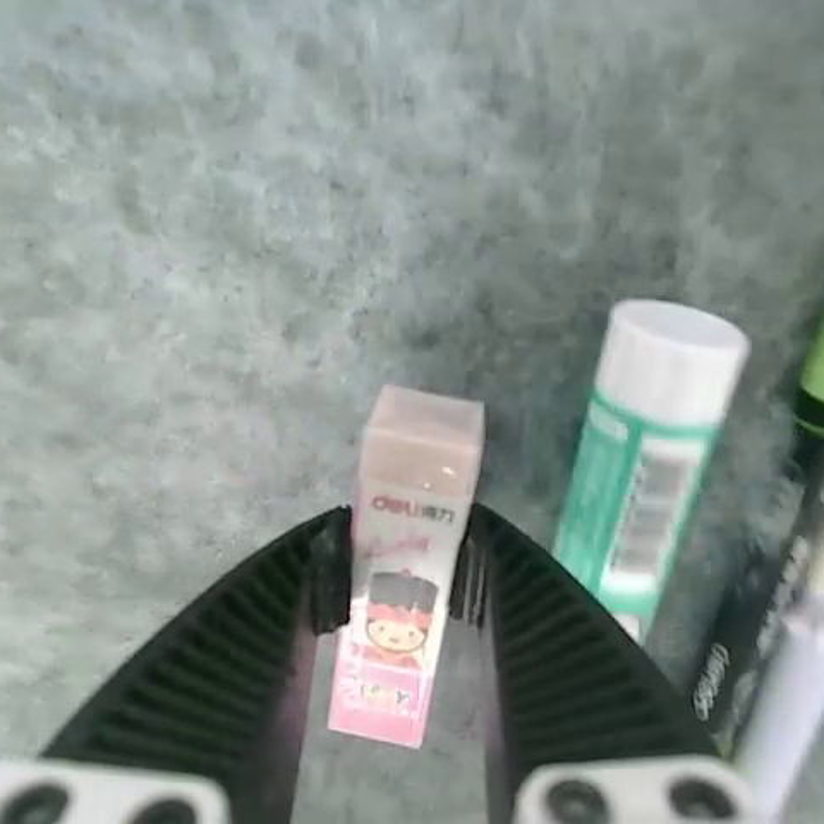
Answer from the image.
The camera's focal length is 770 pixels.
### What's the grasp width for the pink eraser near (x=421, y=448) (millimeters)? Roughly is fine. Just the number.
16

